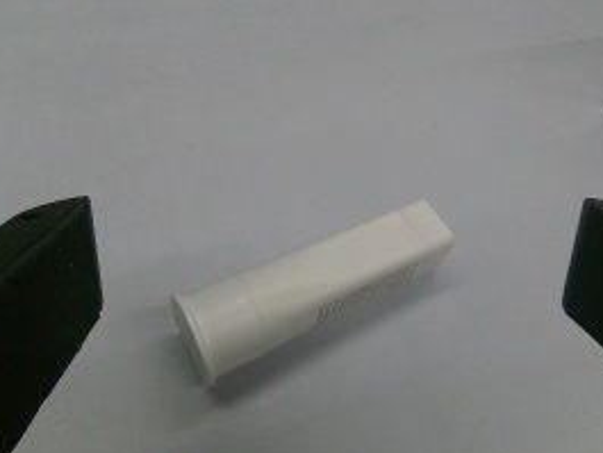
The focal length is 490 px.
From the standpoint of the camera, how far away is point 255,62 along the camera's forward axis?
22.9cm

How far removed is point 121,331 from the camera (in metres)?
0.15

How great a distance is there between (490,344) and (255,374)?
0.08m

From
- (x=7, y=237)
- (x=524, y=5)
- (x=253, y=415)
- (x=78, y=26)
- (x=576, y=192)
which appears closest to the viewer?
(x=7, y=237)

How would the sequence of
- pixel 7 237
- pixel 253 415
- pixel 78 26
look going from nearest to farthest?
pixel 7 237 → pixel 253 415 → pixel 78 26

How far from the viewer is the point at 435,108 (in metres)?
0.23

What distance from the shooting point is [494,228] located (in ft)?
0.63

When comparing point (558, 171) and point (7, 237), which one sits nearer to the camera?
point (7, 237)

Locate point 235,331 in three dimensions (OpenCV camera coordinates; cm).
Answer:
(-1.8, 2.8, 13.5)

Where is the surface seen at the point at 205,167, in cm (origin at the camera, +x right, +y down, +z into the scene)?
(-3.7, -2.3, 19.1)

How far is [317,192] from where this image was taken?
19.2 cm

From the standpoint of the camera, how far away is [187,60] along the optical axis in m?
0.22

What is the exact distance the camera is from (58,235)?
0.255ft

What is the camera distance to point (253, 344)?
138 millimetres

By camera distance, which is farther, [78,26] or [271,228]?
[78,26]

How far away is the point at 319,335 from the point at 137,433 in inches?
2.37

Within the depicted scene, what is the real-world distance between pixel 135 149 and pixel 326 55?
0.344 feet

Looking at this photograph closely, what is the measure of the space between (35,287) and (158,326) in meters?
0.09

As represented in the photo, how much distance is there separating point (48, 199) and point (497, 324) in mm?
163

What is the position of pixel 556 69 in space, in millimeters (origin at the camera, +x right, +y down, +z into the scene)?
(133, -82, 254)

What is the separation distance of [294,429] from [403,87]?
160mm

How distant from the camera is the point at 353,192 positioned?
194mm

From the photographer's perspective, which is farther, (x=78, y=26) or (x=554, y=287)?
(x=78, y=26)
